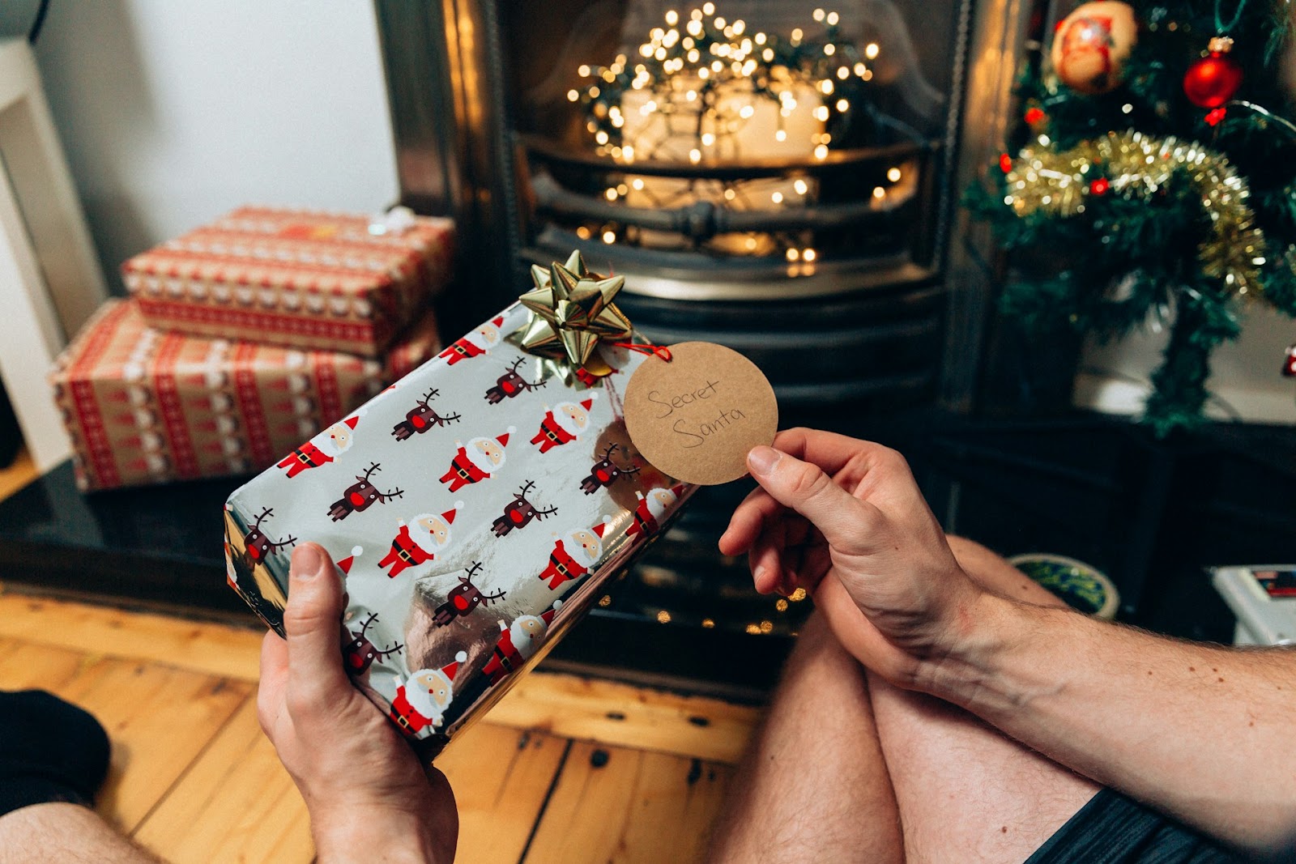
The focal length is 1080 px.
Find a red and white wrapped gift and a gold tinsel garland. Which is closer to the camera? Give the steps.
Red and white wrapped gift: at (205, 397), depth ~ 103.2 cm
Gold tinsel garland: at (1142, 180), depth ~ 84.9 cm
Comparison: 84.9 < 103.2
Closer to the camera: gold tinsel garland
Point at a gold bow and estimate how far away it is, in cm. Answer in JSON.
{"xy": [572, 313], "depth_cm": 60.5}
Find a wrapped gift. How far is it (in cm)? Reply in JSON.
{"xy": [463, 514], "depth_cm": 58.2}
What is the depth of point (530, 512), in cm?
59.1
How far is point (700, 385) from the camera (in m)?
0.590
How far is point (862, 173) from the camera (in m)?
1.062
